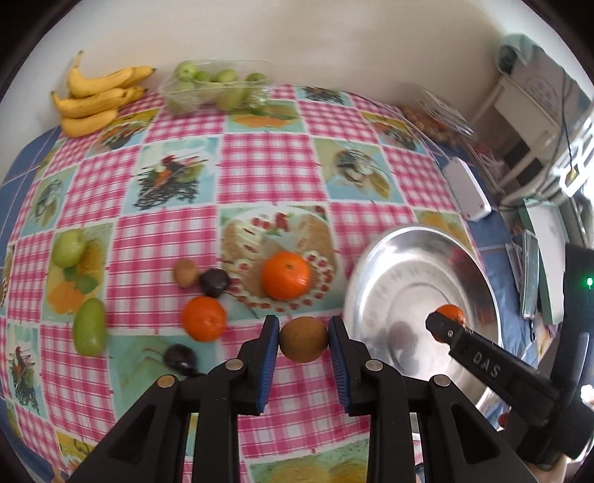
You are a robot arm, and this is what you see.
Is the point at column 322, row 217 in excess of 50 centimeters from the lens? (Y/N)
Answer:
N.
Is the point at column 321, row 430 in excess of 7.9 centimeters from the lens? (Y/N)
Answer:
Y.
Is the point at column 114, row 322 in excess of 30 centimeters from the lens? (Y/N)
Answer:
N.
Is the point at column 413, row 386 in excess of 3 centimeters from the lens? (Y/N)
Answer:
Y.
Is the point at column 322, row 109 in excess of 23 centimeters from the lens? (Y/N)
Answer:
Y.
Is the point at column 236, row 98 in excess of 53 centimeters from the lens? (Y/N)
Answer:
N.
